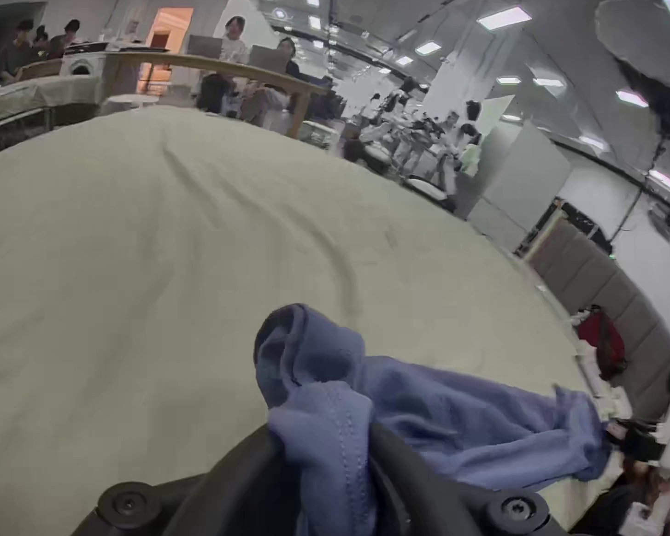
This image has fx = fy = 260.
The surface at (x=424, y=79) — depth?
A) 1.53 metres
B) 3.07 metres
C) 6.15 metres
C
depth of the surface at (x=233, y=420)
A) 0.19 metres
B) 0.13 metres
B
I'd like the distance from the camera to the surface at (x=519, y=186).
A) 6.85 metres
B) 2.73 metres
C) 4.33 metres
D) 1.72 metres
B
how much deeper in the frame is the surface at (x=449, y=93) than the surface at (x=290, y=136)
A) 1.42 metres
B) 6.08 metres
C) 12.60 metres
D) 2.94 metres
D
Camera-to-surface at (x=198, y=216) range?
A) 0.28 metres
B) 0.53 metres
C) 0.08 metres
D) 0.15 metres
A
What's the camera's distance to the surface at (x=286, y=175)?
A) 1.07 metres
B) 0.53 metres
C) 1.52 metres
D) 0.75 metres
B
